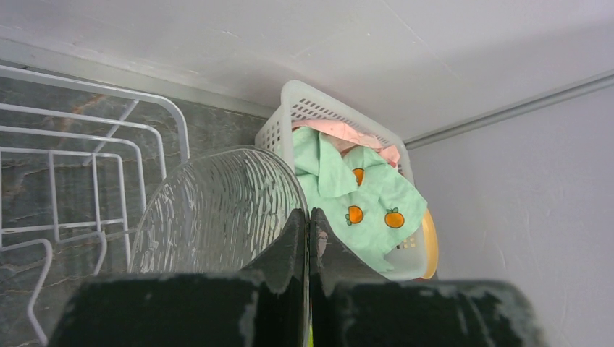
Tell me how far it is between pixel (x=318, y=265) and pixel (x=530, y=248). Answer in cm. 88.0 centimetres
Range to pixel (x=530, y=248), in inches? 30.0 inches
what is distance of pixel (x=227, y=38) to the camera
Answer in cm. 34.0 centimetres
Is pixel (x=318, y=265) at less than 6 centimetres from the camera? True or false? false
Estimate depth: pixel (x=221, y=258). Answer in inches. 6.6 inches
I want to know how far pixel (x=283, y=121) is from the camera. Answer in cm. 36.1 centimetres
